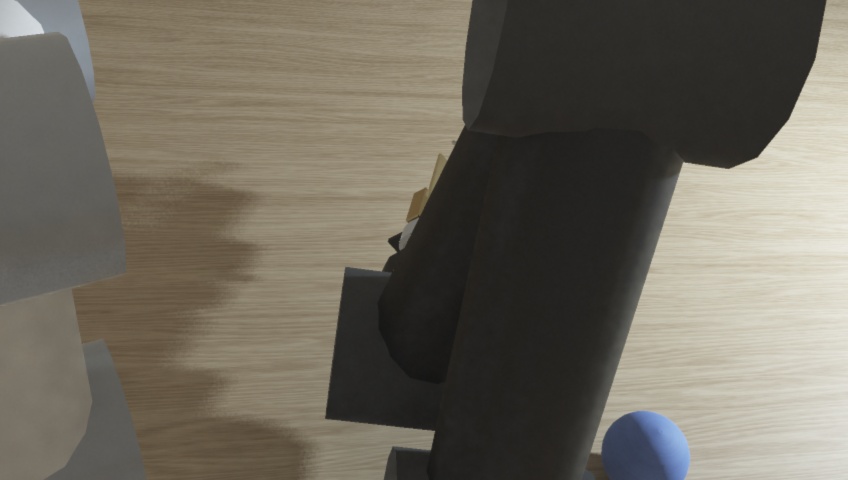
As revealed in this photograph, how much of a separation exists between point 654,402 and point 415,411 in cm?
27.3

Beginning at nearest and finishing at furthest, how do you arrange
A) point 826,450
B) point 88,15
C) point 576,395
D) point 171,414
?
point 576,395 < point 171,414 < point 826,450 < point 88,15

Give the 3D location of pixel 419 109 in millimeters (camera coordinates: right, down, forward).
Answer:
(-5, -157, 965)

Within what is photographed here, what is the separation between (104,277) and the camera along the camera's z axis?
0.851 ft

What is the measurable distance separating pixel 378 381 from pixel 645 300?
1.226 ft

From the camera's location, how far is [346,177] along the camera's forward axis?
2.802 feet

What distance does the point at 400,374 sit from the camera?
52.1cm

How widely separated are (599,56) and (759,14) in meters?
0.060

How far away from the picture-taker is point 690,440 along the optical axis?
685 mm

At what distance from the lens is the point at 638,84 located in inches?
11.80

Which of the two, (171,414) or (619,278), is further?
(171,414)

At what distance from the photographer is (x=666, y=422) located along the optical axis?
614 mm

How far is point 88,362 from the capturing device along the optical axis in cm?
38.0

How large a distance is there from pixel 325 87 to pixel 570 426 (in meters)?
0.668

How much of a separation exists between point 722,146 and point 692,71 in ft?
0.137

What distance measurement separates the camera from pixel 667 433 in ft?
1.982

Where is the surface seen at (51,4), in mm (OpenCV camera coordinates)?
(-194, -122, 417)

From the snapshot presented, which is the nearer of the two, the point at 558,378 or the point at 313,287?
the point at 558,378

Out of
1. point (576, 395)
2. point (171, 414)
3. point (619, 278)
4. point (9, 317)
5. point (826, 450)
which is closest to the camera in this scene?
point (9, 317)

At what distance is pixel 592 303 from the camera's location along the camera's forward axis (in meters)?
0.352

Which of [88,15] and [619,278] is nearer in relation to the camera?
[619,278]

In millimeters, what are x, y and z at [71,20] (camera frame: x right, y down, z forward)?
(-185, -115, 422)

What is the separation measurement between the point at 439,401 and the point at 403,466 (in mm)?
87
